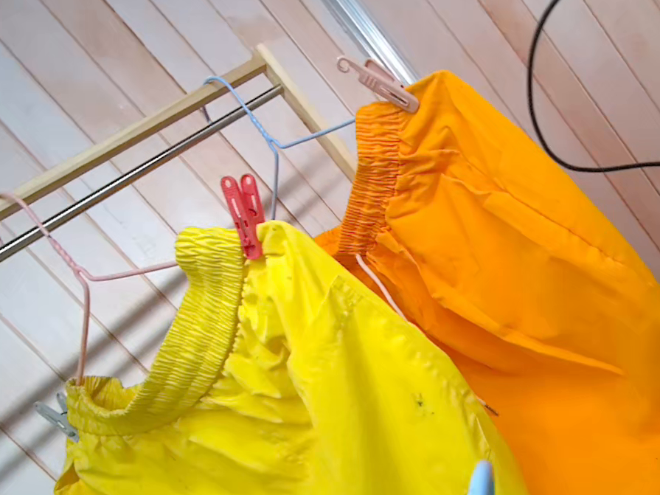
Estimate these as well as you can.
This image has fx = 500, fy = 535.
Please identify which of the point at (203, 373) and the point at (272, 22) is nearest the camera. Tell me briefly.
the point at (203, 373)
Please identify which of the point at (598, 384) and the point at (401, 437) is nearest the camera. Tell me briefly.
the point at (401, 437)
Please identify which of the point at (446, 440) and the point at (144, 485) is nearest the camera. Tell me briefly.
the point at (446, 440)
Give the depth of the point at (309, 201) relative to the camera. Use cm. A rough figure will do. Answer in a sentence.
I'd estimate 80 centimeters.
